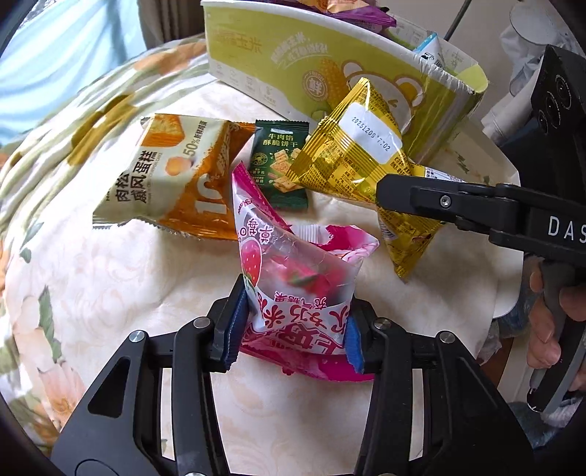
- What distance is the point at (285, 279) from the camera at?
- It's about 8.8 cm away.
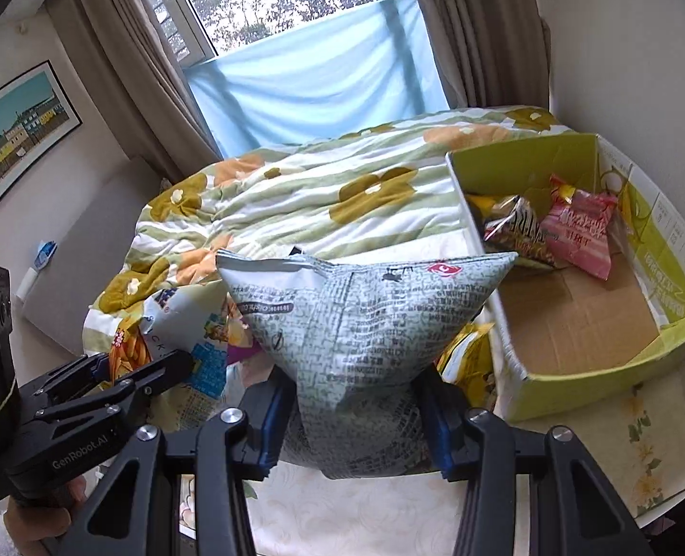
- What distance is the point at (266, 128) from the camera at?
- It's about 133.0 cm away.
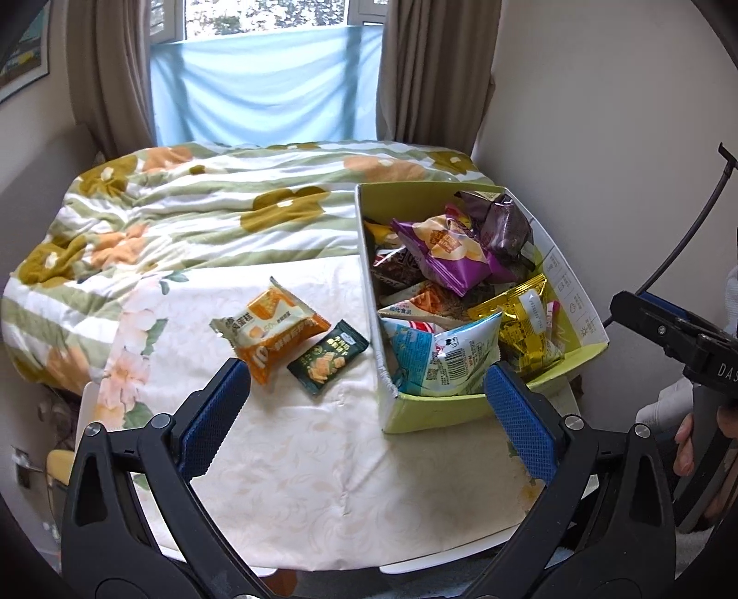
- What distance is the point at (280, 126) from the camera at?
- It's about 122.0 cm away.
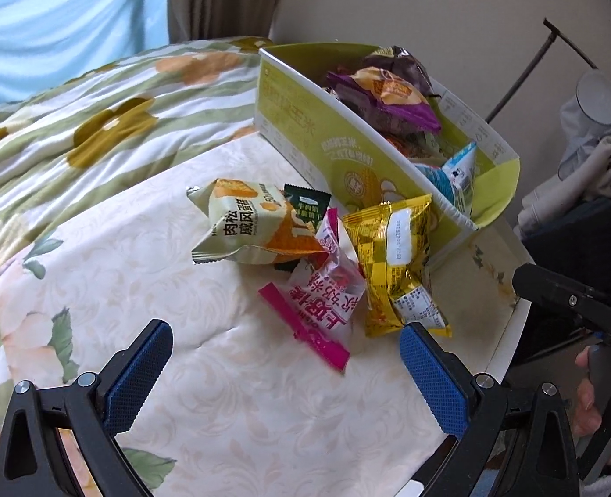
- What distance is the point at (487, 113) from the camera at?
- It's about 62.4 cm away.
